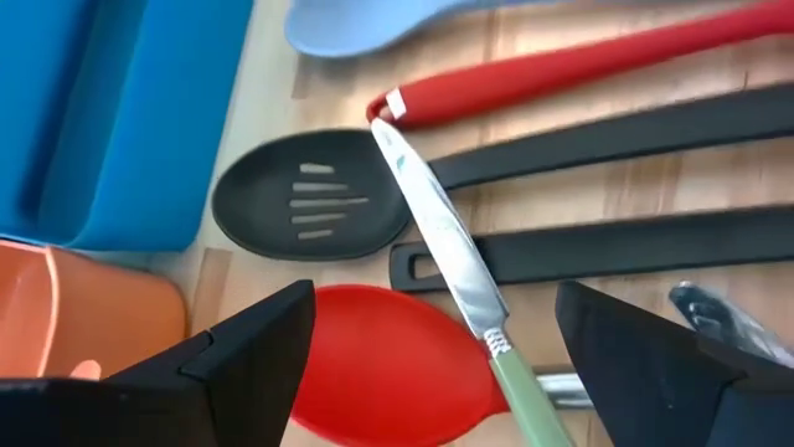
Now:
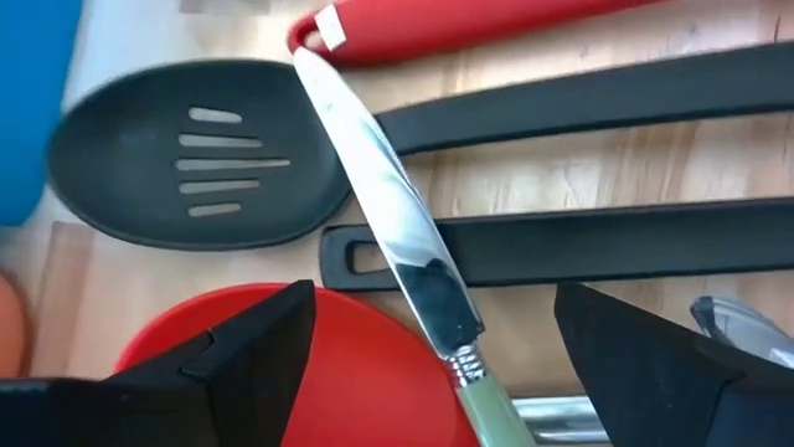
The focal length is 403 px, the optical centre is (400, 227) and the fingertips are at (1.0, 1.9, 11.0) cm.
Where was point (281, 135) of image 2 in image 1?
[362, 180]
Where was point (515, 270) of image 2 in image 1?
[535, 267]
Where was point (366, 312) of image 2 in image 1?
[422, 307]
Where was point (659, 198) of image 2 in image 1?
[651, 211]
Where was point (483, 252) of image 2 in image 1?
[511, 258]
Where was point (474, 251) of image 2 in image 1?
[504, 258]
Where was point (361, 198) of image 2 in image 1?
[419, 222]
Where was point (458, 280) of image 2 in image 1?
[491, 281]
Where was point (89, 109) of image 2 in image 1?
[237, 169]
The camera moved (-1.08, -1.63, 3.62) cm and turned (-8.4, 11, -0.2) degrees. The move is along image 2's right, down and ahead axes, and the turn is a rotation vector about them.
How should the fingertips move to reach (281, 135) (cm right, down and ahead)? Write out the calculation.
Match in image 1: (362, 180)
Lens distortion: small
Corrected for the turn = (362, 180) rotated by (8.4, -11, 0.2) degrees = (279, 115)
Disparity in y = 115 - 135 = -20 px
Pixels from centre = 115 - 227 = -112 px
Depth = (focal length * move down - pixels from centre * move ahead) / disparity = (403 * (-1.63) - (-112) * 3.62) / (-20) = (-656.89 - (-405.44)) / (-20) = -251.45 / (-20) = 12.6 cm
Right of the camera = (x - centre x) * depth / focal length = (281 - 400) * 12.6 / 403 = -3.7 cm
Down from the camera = (y - centre y) * depth / focal length = (135 - 227) * 12.6 / 403 = -2.9 cm
From the fingertips = (right, down, depth) - fingertips = (-3.7, -2.9, 12.6) - (1.0, 1.9, 11.0) = (-4.7, -4.8, 1.6) cm
Between the fingers? no
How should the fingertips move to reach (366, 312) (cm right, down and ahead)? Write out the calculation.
Match in image 1: (422, 307)
Lens distortion: small
Corrected for the turn = (422, 307) rotated by (8.4, -11, 0.2) degrees = (344, 247)
Disparity in y = 247 - 312 = -65 px
Pixels from centre = 247 - 227 = 20 px
Depth = (focal length * move down - pixels from centre * move ahead) / disparity = (403 * (-1.63) - 20 * 3.62) / (-65) = (-656.89 - 72.4) / (-65) = -729.29 / (-65) = 11.2 cm
Right of the camera = (x - centre x) * depth / focal length = (366 - 400) * 11.2 / 403 = -0.9 cm
Down from the camera = (y - centre y) * depth / focal length = (312 - 227) * 11.2 / 403 = 2.4 cm
From the fingertips = (right, down, depth) - fingertips = (-0.9, 2.4, 11.2) - (1.0, 1.9, 11.0) = (-1.9, 0.5, 0.2) cm
Between the fingers? yes
